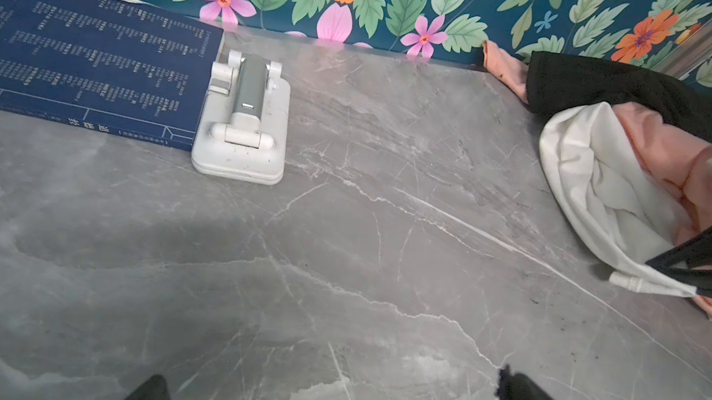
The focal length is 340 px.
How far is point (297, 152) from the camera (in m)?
0.28
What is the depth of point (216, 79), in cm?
27.8
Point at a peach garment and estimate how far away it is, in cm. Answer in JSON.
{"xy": [673, 155], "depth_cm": 33.3}
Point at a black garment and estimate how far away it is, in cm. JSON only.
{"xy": [569, 81], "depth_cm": 41.7}
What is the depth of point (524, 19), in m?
0.45
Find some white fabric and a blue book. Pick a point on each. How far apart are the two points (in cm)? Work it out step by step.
White fabric: pixel (623, 216), depth ≈ 33.4 cm
Blue book: pixel (9, 40), depth ≈ 23.7 cm
Gap in the image plane ≈ 52.7 cm
Depth gap = 33.4 - 23.7 = 9.7 cm
Straight-line distance = sqrt(gap in the image plane^2 + depth gap^2) = sqrt(52.7^2 + 9.7^2) = 53.6 cm
